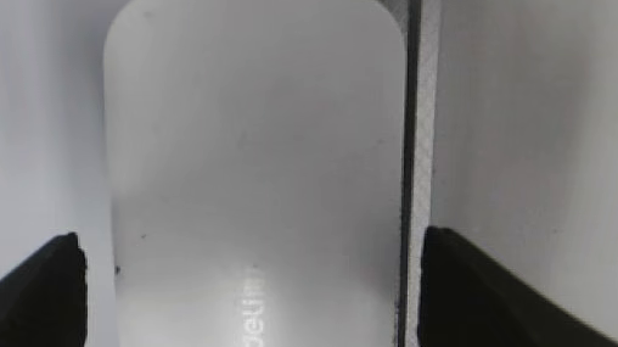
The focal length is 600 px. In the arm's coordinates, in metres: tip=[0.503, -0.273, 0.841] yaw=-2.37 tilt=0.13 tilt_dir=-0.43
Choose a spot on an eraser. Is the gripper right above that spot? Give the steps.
Eraser: at (254, 203)
Where the gripper would land: (251, 241)
Offset right in the picture: about 0.001 m
Offset up in the picture: about 0.009 m
Picture right, in the arm's axes = (cos(yaw), sin(yaw)) = (cos(-2.37), sin(-2.37)) = (-0.717, -0.697)
Picture up, in the arm's axes = (-sin(yaw), cos(yaw)) = (0.697, -0.717)
Move = offset right * picture right + offset up * picture up = 0.001 * (-0.717, -0.697) + 0.009 * (0.697, -0.717) = (0.006, -0.007) m
New position = tip + move = (0.503, -0.273) + (0.006, -0.007) = (0.509, -0.280) m
Distance to move = sqrt(0.006^2 + (-0.007)^2) = 0.009 m
Lined up (within 0.02 m)? 0.009 < 0.02, so yes
